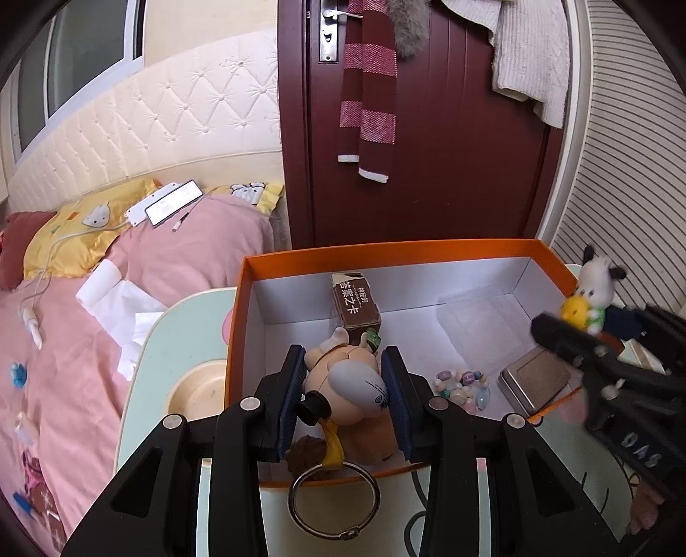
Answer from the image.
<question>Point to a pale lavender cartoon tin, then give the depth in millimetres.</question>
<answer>I don't see any pale lavender cartoon tin in this image.</answer>
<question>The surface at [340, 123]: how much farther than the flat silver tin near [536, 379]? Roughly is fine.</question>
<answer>388 millimeters</answer>
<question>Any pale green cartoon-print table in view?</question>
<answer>Yes</answer>
